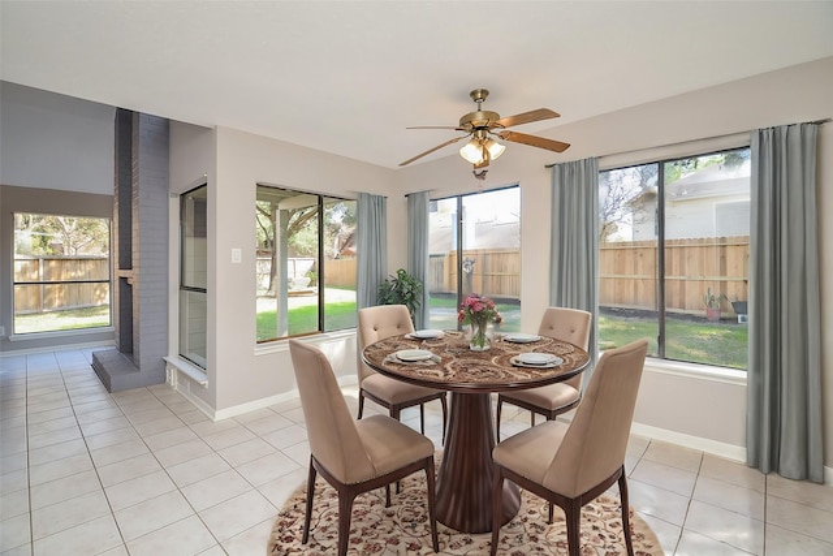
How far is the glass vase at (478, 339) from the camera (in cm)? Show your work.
Opposite edges: (477, 324), (477, 351)
Real size ≈ 15.9 cm
Size in pixels = 351 - 324 = 27 px
Focal length ≈ 370 px
Distance = focal length × real size / size in pixels = 370 × 15.9 / 27 = 217.9 cm
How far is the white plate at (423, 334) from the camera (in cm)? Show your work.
Opposite edges: (407, 336), (444, 333)
Real size ≈ 25.9 cm
Size in pixels = √((444 - 407)² + (336 - 333)²) = 37 px
Distance = focal length × real size / size in pixels = 370 × 25.9 / 37 = 259.0 cm
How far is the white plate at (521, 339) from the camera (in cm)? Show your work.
Opposite edges: (502, 338), (540, 338)
Real size ≈ 25.5 cm
Size in pixels = 540 - 502 = 38 px
Distance = focal length × real size / size in pixels = 370 × 25.5 / 38 = 248.3 cm
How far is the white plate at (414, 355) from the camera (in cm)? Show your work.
Opposite edges: (395, 355), (433, 355)
Real size ≈ 20.9 cm
Size in pixels = 433 - 395 = 38 px
Distance = focal length × real size / size in pixels = 370 × 20.9 / 38 = 203.5 cm
